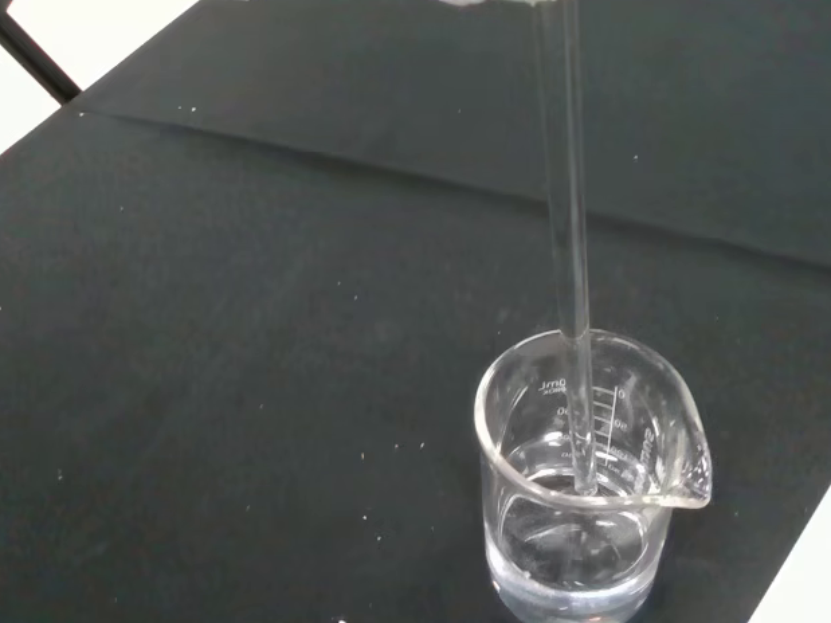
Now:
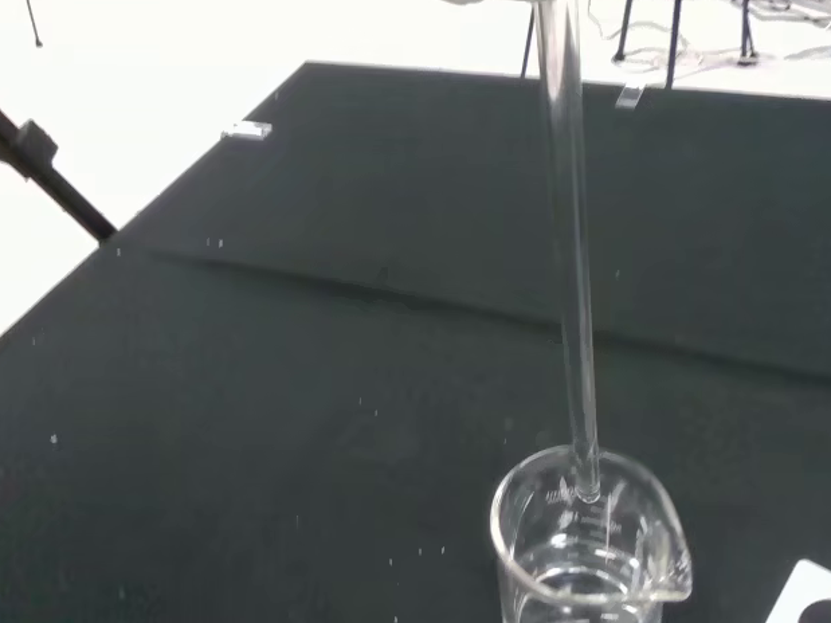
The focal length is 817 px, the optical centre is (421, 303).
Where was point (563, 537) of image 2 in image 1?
[558, 435]
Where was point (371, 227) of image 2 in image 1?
[363, 99]
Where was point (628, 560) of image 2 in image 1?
[632, 463]
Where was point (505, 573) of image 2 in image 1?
[490, 470]
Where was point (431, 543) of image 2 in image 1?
[409, 438]
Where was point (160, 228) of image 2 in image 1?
[129, 91]
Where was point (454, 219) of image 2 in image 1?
[456, 94]
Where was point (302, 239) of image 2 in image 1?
[286, 109]
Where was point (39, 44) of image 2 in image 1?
out of view
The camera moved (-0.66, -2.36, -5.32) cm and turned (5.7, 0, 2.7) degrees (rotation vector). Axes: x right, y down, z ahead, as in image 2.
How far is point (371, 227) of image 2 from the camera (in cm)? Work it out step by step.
Same point in image 1: (363, 99)
Lens distortion: small
With the camera's turn undone = (363, 99) rotated by (-5.7, 0, -2.7) degrees = (357, 186)
Shift in y = 186 - 227 = -41 px
Pixels from centre = 186 - 303 = -117 px
Depth = (focal length × move down - pixels from centre × move ahead) / shift = (817 × (-2.36) - (-117) × (-5.32)) / (-41) = (-1928.12 - 622.44) / (-41) = -2550.56 / (-41) = 62.2 cm
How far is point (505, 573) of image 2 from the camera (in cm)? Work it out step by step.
Same point in image 1: (490, 470)
Lens distortion: small
With the camera's turn undone = (490, 470) rotated by (-5.7, 0, -2.7) degrees = (502, 553)
Shift in y = 553 - 573 = -20 px
Pixels from centre = 553 - 303 = 250 px
Depth = (focal length × move down - pixels from centre × move ahead) / shift = (817 × (-2.36) - 250 × (-5.32)) / (-20) = (-1928.12 - (-1330)) / (-20) = -598.12 / (-20) = 29.9 cm
